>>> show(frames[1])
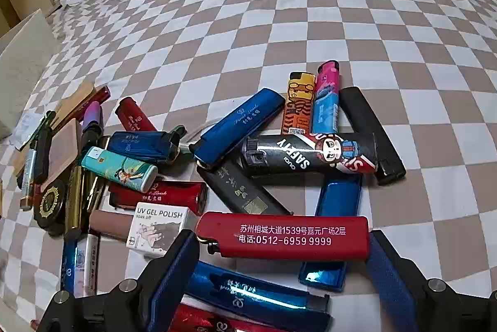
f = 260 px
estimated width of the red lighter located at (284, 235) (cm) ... 2
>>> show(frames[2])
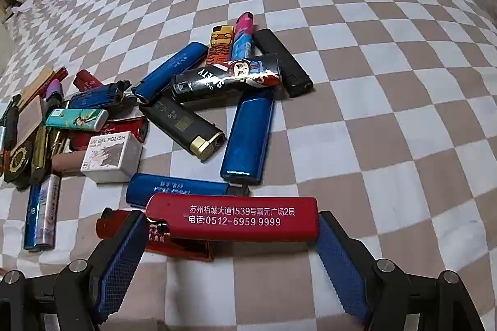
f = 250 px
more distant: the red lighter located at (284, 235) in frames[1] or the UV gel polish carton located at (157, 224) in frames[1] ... UV gel polish carton
